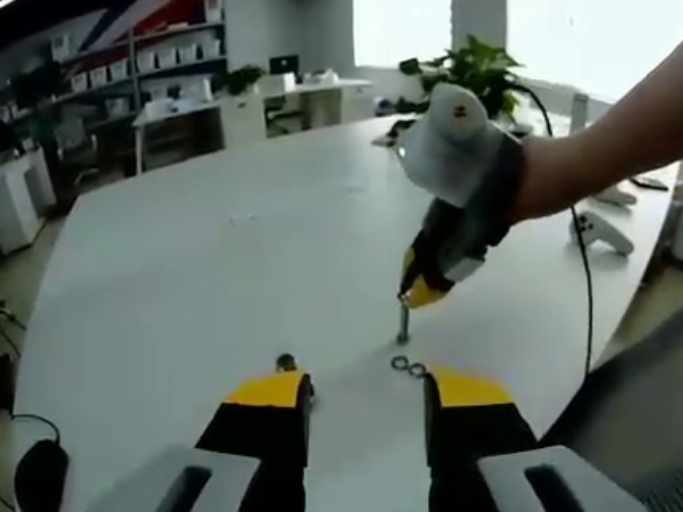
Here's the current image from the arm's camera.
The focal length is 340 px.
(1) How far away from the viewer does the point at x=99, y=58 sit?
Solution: 362.9cm
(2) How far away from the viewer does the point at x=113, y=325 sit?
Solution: 40.1cm
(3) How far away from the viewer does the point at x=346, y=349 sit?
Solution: 36.7cm
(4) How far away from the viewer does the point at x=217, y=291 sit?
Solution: 46.2cm
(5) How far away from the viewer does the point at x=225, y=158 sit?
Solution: 104.0cm
